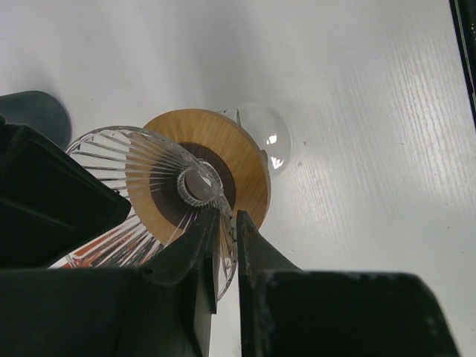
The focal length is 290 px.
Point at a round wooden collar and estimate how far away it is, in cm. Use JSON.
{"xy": [210, 135], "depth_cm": 16.9}
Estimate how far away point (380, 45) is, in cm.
25.6
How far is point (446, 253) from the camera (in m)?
0.286
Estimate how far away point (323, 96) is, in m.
0.281
